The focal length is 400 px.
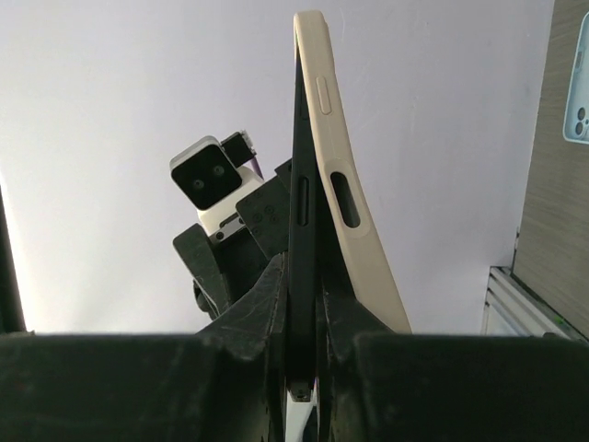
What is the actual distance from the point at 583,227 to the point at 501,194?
0.235 m

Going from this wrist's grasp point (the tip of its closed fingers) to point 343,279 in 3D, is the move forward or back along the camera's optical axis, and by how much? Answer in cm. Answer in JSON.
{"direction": "back", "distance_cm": 3.2}

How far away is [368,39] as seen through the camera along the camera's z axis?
64.9 cm

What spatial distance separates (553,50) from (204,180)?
540 mm

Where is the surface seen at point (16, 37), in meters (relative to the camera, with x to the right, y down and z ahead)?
(-0.471, -0.311, 0.690)

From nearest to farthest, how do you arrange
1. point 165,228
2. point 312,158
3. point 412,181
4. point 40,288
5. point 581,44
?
1. point 312,158
2. point 581,44
3. point 412,181
4. point 165,228
5. point 40,288

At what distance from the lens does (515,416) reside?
1.14 inches

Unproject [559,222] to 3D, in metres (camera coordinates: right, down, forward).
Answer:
(0.362, 0.002, 0.525)

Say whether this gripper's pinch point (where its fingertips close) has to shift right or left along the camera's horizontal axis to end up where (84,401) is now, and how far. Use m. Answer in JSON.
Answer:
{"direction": "left", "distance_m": 0.020}

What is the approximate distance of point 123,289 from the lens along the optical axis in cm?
80.7

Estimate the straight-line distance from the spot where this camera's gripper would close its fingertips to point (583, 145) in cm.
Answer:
49.4

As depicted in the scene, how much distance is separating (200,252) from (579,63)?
51.3 centimetres

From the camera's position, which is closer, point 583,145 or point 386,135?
point 583,145

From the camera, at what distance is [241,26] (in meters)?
0.658

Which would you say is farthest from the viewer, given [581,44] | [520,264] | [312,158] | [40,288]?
[40,288]

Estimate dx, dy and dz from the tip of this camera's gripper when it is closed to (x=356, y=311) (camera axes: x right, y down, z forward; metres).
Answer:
(0.011, 0.004, -0.057)

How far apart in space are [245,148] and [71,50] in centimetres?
57.0

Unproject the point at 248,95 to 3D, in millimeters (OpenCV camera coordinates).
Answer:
(-79, -216, 687)

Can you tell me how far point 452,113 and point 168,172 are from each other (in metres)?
0.512

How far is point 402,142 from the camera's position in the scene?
27.14 inches

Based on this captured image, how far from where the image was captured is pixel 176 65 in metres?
0.682

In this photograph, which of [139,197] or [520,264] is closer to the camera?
[520,264]

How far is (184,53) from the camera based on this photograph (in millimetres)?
676

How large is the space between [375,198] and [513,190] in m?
0.249

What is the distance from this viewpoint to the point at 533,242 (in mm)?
595

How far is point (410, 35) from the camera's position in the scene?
0.643 meters
